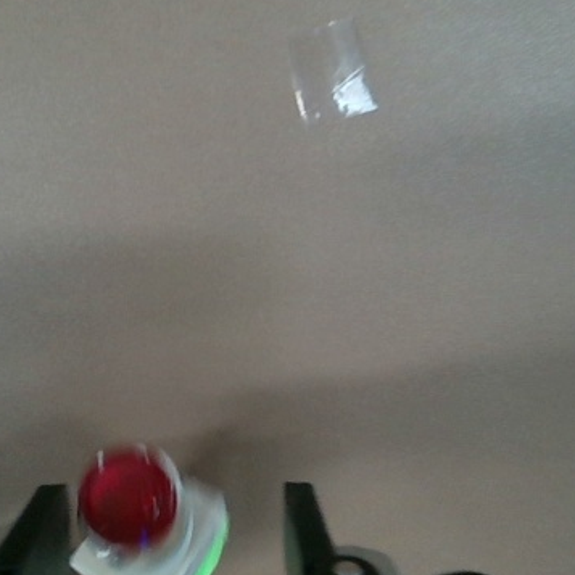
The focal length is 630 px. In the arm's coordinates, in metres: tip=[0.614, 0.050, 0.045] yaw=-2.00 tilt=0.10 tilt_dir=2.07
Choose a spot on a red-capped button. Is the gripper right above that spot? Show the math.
Red-capped button: pixel (129, 501)
Where the gripper would land: (180, 501)
Offset right in the picture: about -0.014 m
Offset up in the picture: about 0.002 m
Picture right, in the arm's axes = (cos(yaw), sin(yaw)) = (cos(-2.00), sin(-2.00)) = (-0.416, -0.909)
Picture up, in the arm's axes = (-sin(yaw), cos(yaw)) = (0.909, -0.416)
Move = offset right * picture right + offset up * picture up = -0.014 * (-0.416, -0.909) + 0.002 * (0.909, -0.416) = (0.008, 0.012) m
Target = tip + move = (0.614, 0.050) + (0.008, 0.012) = (0.622, 0.062) m
Length of the move = sqrt(0.008^2 + 0.012^2) = 0.014 m
Lined up (within 0.02 m)? 0.014 < 0.02, so yes
